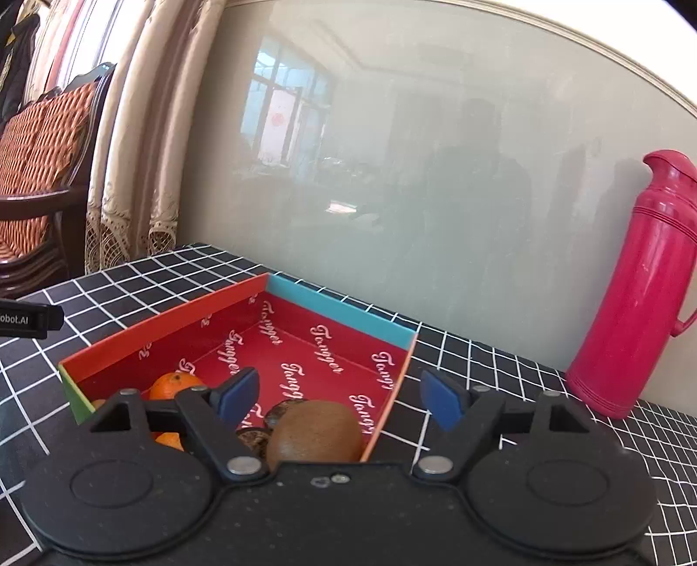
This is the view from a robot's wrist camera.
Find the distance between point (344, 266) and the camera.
It's about 532 mm away.
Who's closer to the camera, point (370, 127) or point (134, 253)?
I'd say point (370, 127).
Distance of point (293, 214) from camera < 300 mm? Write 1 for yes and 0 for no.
0
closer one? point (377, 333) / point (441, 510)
Point (441, 510), by the look of it.
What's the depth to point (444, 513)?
That's 43 mm.
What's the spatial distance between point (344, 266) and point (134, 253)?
Roughly 432 mm in a straight line.
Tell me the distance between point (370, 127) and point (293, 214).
roughly 194 mm
